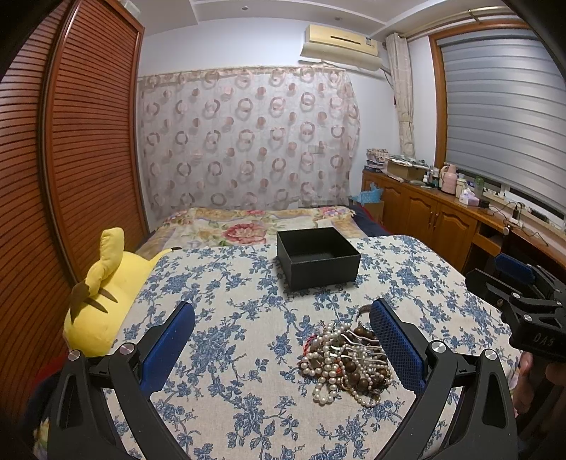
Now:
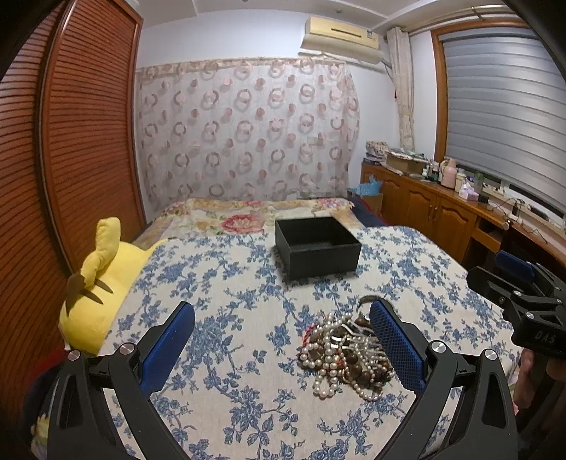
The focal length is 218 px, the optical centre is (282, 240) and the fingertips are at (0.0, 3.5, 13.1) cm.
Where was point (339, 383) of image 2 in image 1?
[338, 390]
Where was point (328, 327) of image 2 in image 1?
[328, 337]
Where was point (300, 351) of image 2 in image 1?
[301, 360]
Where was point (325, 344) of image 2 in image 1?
[324, 353]
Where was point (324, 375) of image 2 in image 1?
[324, 383]
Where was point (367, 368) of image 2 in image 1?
[365, 376]
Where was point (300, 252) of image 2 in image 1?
[301, 264]
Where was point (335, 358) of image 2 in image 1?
[335, 366]
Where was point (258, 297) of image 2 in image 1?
[260, 307]
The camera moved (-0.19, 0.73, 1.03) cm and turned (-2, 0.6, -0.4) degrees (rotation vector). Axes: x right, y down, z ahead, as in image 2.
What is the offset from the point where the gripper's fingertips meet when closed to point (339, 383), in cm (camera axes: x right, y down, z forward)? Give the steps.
Same point in image 1: (338, 390)
Lens distortion: too large to triangulate
Depth: about 19.5 cm
Right of the camera: about 6.2 cm
Down from the camera: about 15.6 cm
Offset = (right, down, depth) - fingertips = (6.2, 15.6, 19.5) - (0.0, 3.5, 13.1) = (6.2, 12.1, 6.4) cm
Between the fingers? no
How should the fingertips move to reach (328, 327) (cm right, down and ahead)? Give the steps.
Same point in image 1: (328, 337)
Lens distortion: small
With the camera's turn undone = (328, 337) rotated by (2, -0.6, 0.4) degrees = (324, 328)
Shift in x = 324 - 328 = -4 px, too small to triangulate
Depth: about 24.1 cm
Right of the camera: about 5.4 cm
Down from the camera: about 10.4 cm
Offset = (right, down, depth) - fingertips = (5.4, 10.4, 24.1) - (0.0, 3.5, 13.1) = (5.4, 6.9, 11.0) cm
Between the fingers? no
